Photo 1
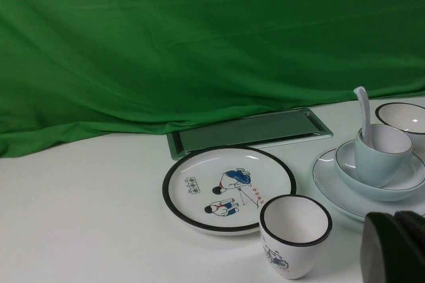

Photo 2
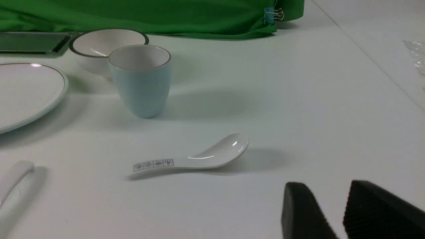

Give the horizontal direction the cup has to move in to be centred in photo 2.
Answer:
right
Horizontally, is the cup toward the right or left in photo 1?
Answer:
right
